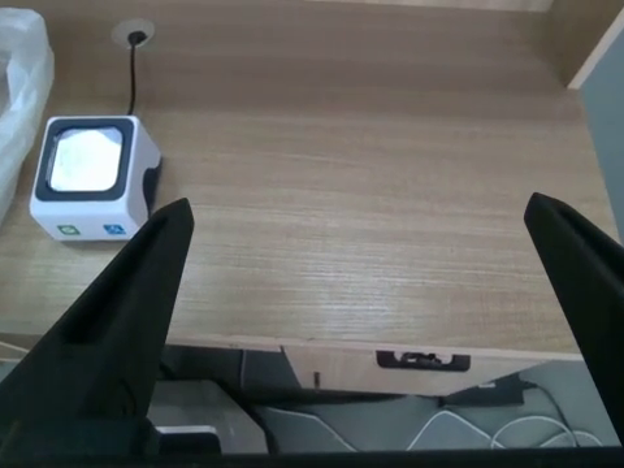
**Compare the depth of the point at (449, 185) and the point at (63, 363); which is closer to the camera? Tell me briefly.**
The point at (63, 363) is nearer the lens.

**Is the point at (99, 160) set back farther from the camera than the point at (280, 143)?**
no

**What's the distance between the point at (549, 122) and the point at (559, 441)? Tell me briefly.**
89.9 centimetres or so.

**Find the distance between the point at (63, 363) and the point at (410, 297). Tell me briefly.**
~36.1 centimetres

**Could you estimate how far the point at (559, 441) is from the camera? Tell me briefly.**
Maybe 102.5 centimetres.

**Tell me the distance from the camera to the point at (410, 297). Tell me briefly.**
The camera is 40.5 centimetres from the point at (410, 297).

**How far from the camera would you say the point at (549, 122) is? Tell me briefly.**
It's 49.4 centimetres away.

